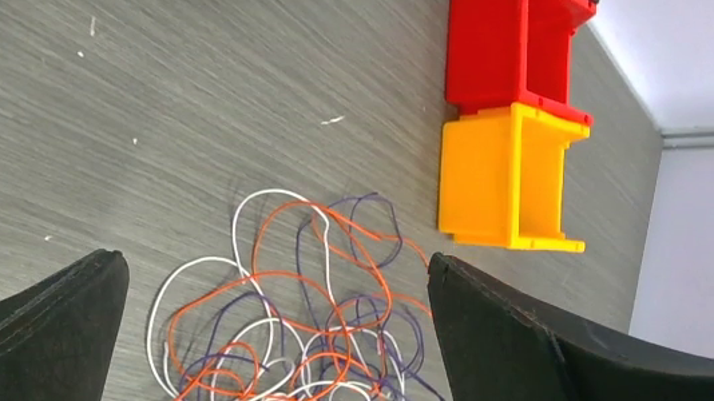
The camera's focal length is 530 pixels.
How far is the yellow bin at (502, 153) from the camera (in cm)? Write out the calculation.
Real size ~ 11.7 cm
Edge pixels: (511, 247), (517, 103)
Size in the image = sqrt((517 - 511)**2 + (247 - 103)**2) = 144 px
Distance = focal length * real size / size in the image = 530 * 11.7 / 144 = 43.1 cm
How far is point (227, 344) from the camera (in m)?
0.350
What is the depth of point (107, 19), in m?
0.296
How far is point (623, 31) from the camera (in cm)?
71.7
